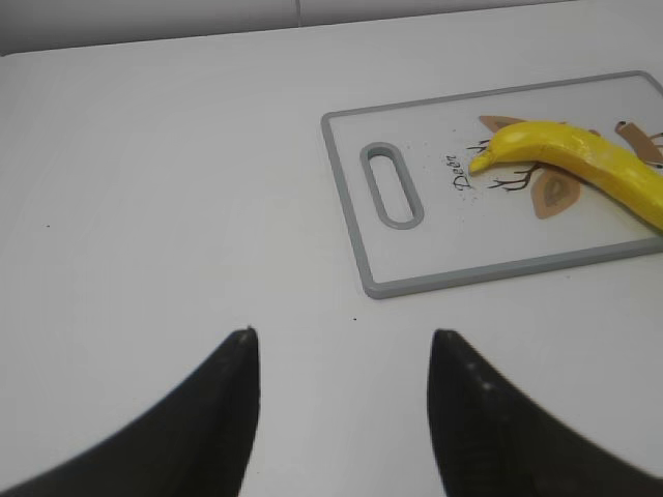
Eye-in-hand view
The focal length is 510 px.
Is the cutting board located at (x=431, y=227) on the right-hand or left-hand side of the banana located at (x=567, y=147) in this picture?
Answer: left
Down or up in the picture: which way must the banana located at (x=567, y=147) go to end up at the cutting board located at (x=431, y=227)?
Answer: down
